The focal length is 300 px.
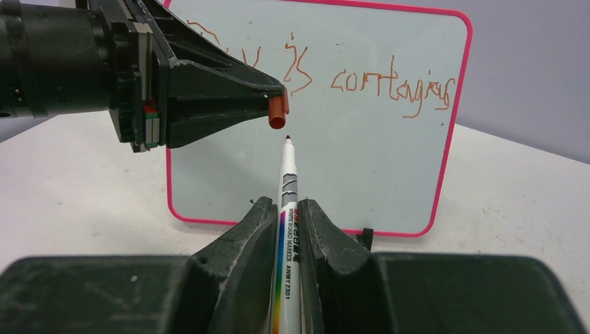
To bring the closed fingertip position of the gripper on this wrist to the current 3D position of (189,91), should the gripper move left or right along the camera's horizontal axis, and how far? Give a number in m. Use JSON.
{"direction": "left", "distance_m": 0.056}

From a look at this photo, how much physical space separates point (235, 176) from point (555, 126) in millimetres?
636

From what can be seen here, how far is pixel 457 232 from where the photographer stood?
446mm

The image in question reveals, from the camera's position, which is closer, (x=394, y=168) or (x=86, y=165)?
(x=394, y=168)

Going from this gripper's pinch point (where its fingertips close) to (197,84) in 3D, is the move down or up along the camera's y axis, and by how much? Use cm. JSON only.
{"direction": "up", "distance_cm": 6.5}

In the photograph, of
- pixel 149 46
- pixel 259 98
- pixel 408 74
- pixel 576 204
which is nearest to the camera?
pixel 149 46

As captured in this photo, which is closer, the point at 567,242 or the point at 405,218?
the point at 405,218

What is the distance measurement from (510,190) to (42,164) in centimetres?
78.7

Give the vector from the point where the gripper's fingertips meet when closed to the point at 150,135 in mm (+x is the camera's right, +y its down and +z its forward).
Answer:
(-84, -37, 35)

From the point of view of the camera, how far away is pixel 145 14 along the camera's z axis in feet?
0.586

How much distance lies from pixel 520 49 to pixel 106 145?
763mm

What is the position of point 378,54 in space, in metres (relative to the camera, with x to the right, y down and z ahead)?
(0.099, -0.131, 0.351)

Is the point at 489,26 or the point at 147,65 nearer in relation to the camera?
the point at 147,65

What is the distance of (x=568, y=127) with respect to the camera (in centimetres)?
58.3

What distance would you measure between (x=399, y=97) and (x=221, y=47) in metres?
0.218

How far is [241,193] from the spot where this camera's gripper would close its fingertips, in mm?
253

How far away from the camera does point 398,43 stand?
34.8cm

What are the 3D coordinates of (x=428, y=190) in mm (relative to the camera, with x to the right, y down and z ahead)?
(176, 31, 391)

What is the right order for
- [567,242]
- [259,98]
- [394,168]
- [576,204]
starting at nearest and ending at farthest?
[259,98] < [394,168] < [567,242] < [576,204]

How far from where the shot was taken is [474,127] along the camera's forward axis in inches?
26.38

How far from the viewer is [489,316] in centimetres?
2.8

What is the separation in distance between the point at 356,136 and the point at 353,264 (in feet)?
1.043

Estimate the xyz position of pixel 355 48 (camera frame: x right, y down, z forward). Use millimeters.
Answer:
(73, -137, 349)

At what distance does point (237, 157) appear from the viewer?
38.1 centimetres

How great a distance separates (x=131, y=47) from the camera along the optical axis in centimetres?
14.8

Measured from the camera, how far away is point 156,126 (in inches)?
7.14

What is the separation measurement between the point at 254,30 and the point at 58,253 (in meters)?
0.366
